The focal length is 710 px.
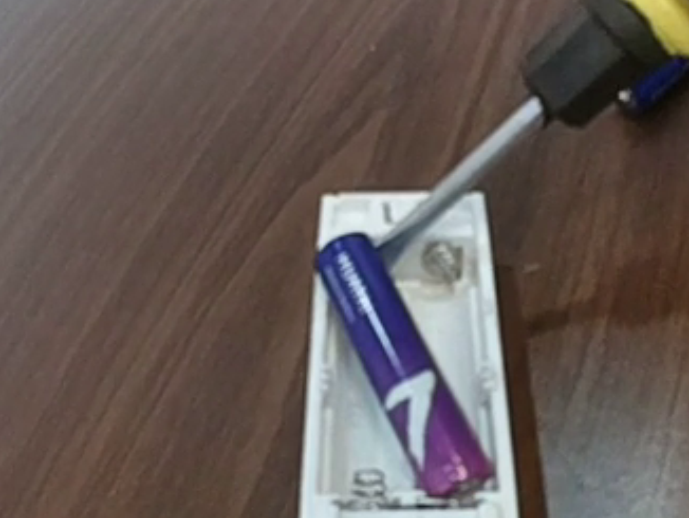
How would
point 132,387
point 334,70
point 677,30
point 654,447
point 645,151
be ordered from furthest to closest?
point 334,70 > point 132,387 > point 645,151 > point 654,447 > point 677,30

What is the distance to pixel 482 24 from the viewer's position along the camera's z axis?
18.6cm

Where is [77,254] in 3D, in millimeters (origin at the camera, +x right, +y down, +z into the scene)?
(-82, -2, 210)

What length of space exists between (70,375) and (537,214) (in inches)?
4.95

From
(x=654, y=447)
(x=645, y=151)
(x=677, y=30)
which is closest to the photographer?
(x=677, y=30)

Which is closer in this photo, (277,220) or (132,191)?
(277,220)

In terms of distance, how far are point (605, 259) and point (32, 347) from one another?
15.7 centimetres

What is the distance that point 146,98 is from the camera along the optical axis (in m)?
0.245

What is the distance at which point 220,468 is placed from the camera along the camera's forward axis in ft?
0.466

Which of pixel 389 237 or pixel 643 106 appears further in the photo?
pixel 643 106

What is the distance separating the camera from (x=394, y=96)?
0.184 meters

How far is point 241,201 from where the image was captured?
187 millimetres

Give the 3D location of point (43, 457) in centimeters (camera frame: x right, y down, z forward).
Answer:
(-7.8, 5.0, 16.7)

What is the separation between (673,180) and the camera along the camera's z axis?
0.434ft

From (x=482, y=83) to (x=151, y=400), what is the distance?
0.366 feet

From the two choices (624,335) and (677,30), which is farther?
(624,335)

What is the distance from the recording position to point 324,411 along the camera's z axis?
0.340 feet

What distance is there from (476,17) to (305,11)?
0.067 metres

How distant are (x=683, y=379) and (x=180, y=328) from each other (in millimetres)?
114

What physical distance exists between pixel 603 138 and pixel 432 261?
0.183ft

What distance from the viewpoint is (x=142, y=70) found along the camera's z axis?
0.261m

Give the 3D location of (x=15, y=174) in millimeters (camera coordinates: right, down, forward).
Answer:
(-131, -34, 264)

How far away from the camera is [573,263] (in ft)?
0.434
